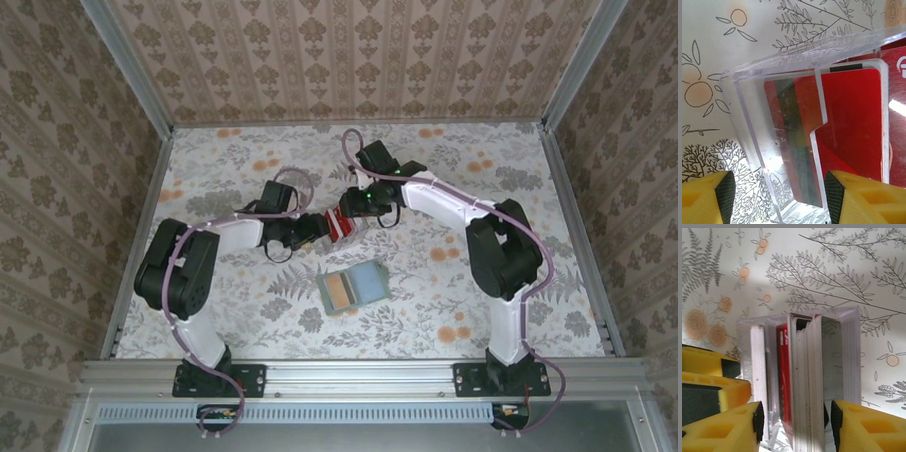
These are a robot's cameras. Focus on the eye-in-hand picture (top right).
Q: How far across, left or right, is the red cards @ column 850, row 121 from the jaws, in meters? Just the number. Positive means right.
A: +0.030
